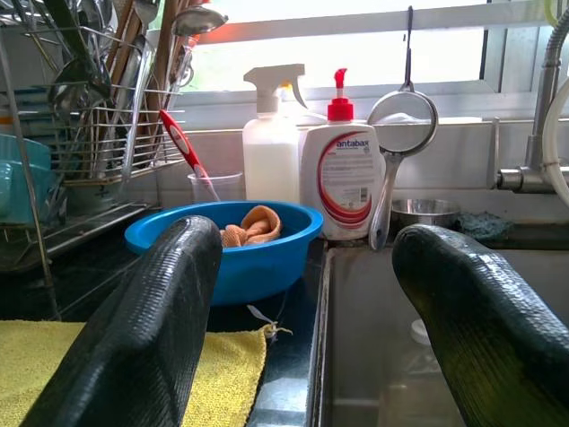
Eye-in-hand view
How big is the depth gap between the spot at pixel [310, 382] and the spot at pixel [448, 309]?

117 millimeters

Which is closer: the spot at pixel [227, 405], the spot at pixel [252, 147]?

The spot at pixel [227, 405]

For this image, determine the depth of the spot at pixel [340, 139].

390 millimeters

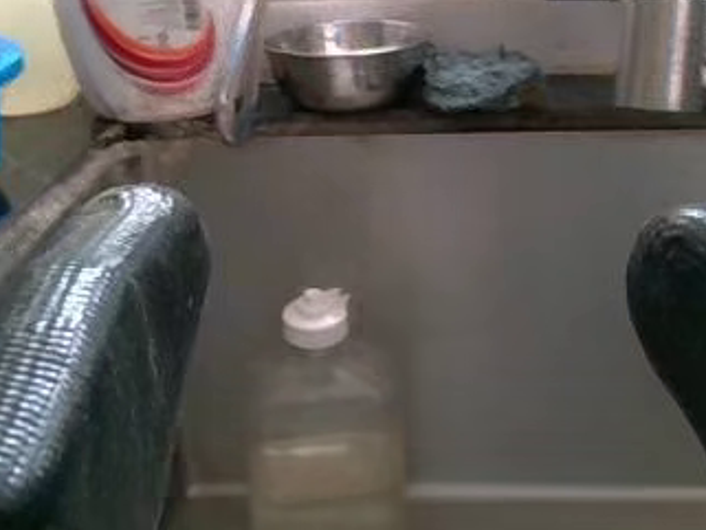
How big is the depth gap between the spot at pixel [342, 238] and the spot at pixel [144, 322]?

371 millimeters

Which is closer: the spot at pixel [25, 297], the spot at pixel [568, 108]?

The spot at pixel [25, 297]

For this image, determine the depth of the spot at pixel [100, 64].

419 millimeters

